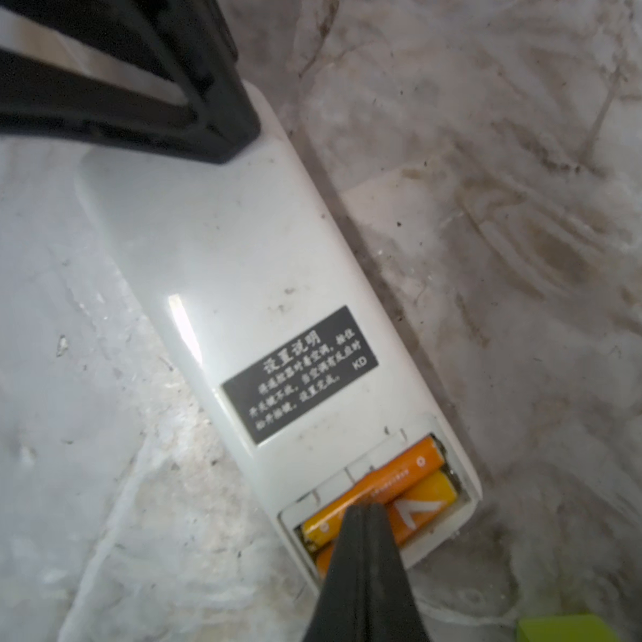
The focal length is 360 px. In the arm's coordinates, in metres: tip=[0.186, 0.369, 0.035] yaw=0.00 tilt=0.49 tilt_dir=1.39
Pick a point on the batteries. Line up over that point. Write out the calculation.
Batteries: pixel (398, 473)
Going straight down, the gripper lands at: (354, 489)
Error right in the picture ~ 0.010 m
Error up in the picture ~ 0.011 m
Picture right, in the arm's axes = (cos(yaw), sin(yaw)) = (cos(0.00), sin(0.00)) = (1.000, 0.000)
Picture up, in the arm's axes = (-sin(yaw), cos(yaw)) = (0.000, 1.000)
Move = error right * picture right + error up * picture up = 0.010 * (1.000, 0.000) + 0.011 * (0.000, 1.000) = (0.010, 0.011) m
New position = tip + move = (0.186, 0.369) + (0.010, 0.011) = (0.196, 0.380) m
Distance to move = sqrt(0.010**2 + 0.011**2) = 0.015 m
Already lined up (within 0.02 m)? 0.015 < 0.02, so yes
